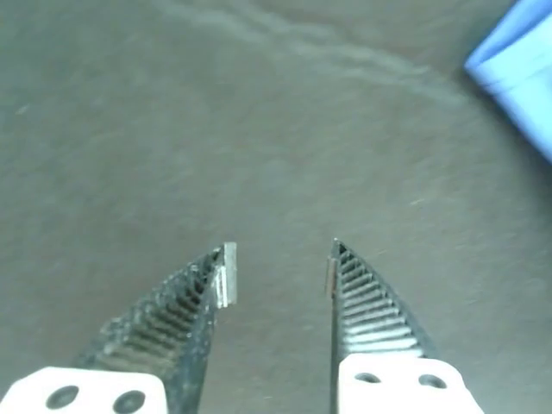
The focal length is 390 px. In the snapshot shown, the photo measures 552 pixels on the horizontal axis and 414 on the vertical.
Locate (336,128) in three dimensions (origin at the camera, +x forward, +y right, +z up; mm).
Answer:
(238, 37, 47)

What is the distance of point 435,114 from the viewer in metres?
0.240

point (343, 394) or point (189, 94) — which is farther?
point (189, 94)

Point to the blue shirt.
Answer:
(523, 60)

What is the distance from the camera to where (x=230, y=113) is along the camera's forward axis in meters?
0.227

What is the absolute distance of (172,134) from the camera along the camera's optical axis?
229 millimetres

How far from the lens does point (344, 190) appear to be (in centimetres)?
25.0

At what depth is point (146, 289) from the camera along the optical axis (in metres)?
0.256

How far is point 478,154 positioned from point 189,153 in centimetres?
18.0

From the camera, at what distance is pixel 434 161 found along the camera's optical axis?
0.811 ft

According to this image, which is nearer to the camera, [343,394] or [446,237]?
[343,394]

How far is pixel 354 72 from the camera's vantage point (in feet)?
0.766

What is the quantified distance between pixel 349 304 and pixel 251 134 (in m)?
0.152

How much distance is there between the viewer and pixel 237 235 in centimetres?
25.1

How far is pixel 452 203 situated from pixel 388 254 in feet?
0.172

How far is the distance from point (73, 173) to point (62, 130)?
0.026 m

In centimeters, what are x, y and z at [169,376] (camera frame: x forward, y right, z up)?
(8.0, -2.2, -3.5)
